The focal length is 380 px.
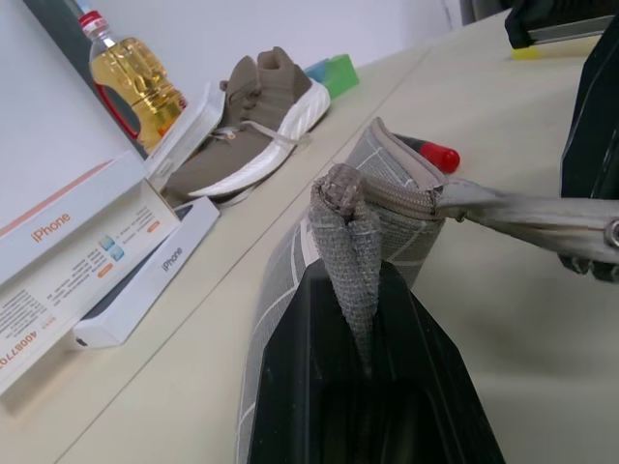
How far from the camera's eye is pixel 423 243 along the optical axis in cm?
9.5

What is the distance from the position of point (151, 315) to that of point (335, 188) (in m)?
0.290

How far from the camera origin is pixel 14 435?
0.272 m

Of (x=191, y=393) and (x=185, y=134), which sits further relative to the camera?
(x=185, y=134)

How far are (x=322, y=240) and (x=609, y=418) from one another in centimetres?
10.8

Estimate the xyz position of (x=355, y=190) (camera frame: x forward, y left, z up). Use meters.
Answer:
(0.070, -0.009, 0.008)

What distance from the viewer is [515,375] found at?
0.435 feet

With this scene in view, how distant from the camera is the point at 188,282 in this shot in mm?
332

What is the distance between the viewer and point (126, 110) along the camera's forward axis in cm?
57.4

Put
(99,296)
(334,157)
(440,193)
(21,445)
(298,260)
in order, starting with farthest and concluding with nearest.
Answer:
(334,157)
(99,296)
(21,445)
(298,260)
(440,193)

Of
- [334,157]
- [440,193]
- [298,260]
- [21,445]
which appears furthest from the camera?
[334,157]

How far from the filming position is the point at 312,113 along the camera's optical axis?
0.513 m

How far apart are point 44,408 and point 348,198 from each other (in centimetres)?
32.5

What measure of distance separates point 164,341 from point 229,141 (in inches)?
9.86

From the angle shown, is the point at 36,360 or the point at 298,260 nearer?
the point at 298,260

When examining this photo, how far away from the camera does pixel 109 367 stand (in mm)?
283

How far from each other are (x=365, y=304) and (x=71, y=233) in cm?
31.2

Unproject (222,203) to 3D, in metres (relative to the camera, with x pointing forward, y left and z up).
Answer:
(0.436, 0.098, 0.037)

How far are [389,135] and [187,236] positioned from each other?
0.938ft

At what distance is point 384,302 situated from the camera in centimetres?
6.7

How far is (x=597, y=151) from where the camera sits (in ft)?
0.262

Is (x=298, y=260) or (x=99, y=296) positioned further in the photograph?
(x=99, y=296)

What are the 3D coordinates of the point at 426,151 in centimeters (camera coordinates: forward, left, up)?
(27.6, -8.5, 6.1)
